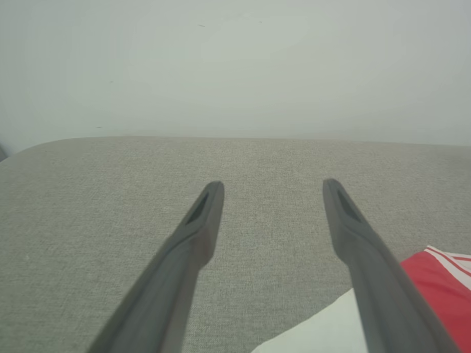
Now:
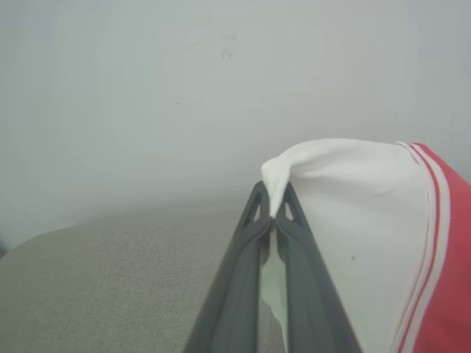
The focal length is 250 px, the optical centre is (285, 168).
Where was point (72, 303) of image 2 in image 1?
[74, 181]
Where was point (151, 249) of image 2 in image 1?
[160, 151]
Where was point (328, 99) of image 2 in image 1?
[353, 35]
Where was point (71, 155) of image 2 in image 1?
[92, 77]
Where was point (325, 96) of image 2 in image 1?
[350, 32]
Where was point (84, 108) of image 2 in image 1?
[108, 25]
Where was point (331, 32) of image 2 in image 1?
out of view
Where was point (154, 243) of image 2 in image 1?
[163, 148]
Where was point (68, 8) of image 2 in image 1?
out of view
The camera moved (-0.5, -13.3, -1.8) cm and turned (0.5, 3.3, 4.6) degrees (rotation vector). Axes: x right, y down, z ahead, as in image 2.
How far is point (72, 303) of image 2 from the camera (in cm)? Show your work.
Match in image 1: (74, 181)
Lens distortion: too large to triangulate
Depth ≈ 30.8 cm
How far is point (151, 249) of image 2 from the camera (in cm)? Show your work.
Match in image 1: (160, 151)
Lens distortion: small
Without the rotation = (160, 151) rotated by (-0.5, -3.3, -4.6) degrees = (141, 164)
Disparity in y = 164 − 249 = -85 px
Pixels from centre = 164 − 168 = -4 px
Depth = (focal length × move down − pixels from centre × move ahead) ÷ disparity = (250 × (-13.3) − (-4) × (-1.8)) ÷ (-85) = (-3325 − 7.2) ÷ (-85) = -3332.2 ÷ (-85) = 39.2 cm
